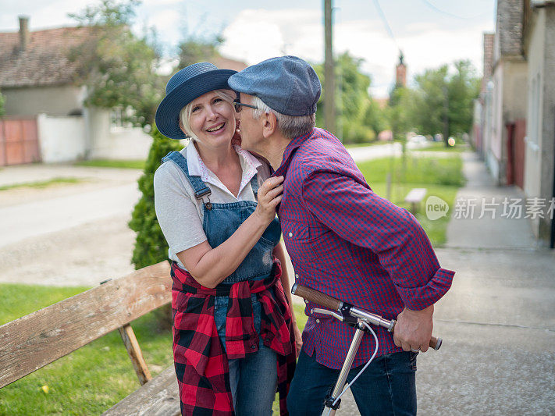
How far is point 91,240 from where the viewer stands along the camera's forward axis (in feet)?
33.5

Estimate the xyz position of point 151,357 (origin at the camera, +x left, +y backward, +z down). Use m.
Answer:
(1.05, -4.78, 1.25)

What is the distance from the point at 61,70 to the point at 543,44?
26316mm

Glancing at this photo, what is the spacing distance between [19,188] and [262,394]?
18.2m

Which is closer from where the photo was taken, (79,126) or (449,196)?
(449,196)

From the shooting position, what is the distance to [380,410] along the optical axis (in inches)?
82.1

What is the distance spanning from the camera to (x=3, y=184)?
19.3 m

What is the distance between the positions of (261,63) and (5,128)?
2594cm

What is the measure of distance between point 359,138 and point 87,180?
156 ft

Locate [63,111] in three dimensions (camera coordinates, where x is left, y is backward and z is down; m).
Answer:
(11.03, -29.48, -5.00)

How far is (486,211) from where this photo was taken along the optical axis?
12607 mm

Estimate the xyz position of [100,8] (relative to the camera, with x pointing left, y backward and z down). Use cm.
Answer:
(829, -2671, -936)

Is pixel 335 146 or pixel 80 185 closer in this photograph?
pixel 335 146

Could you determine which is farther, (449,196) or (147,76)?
(147,76)

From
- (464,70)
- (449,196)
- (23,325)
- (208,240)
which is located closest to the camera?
(208,240)

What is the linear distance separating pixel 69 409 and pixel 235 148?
2506 millimetres

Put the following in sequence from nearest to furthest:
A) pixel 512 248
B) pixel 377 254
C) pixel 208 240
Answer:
pixel 377 254 < pixel 208 240 < pixel 512 248

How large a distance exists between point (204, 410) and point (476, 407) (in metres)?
2.16

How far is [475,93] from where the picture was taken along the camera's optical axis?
140 ft

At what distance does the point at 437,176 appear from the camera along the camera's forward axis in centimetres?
1971

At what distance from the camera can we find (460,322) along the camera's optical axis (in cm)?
536

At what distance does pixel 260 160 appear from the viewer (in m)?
2.47

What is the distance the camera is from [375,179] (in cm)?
2013
